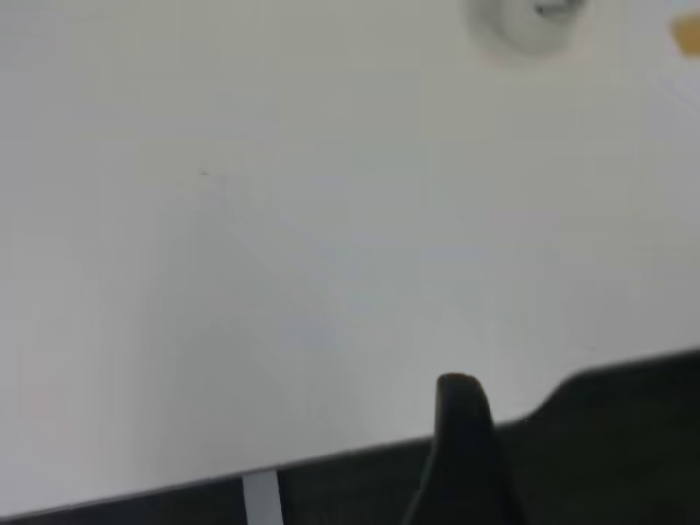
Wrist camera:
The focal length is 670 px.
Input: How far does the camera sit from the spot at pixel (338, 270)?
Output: Approximately 51.8 cm
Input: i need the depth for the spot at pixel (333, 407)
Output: Approximately 47.2 cm
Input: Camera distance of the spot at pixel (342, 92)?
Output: Approximately 59.3 cm
